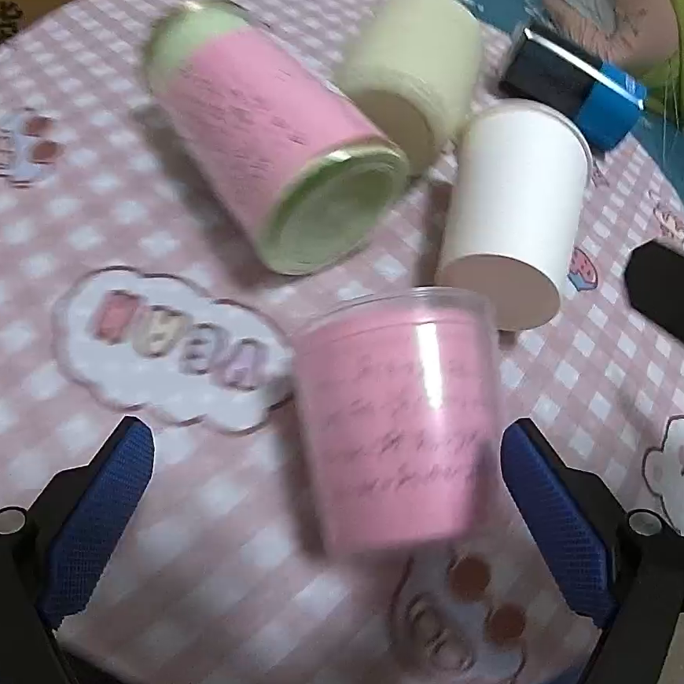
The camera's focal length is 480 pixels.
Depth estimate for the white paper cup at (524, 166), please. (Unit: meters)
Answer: That's 0.188 meters.
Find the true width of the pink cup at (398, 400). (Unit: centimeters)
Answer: roughly 5.6 centimeters
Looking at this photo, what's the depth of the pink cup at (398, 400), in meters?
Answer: It's 0.118 meters away.
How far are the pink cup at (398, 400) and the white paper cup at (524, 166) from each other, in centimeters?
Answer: Around 12.5 centimeters, point to point.
